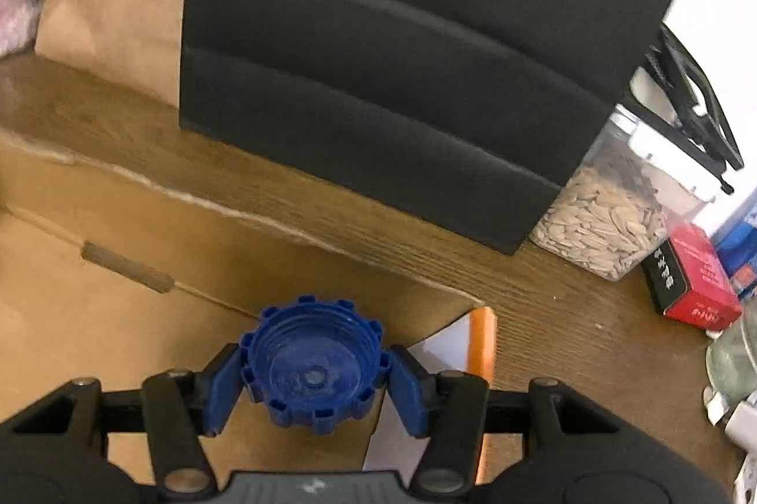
Operator: What's the range from the camera to the red cardboard box?
Robot: 248 mm
Operator: For a 20 mm opening, is the blue cap narrow enough?
Robot: Nope
Operator: depth from camera for the blue cap
Robot: 140 mm
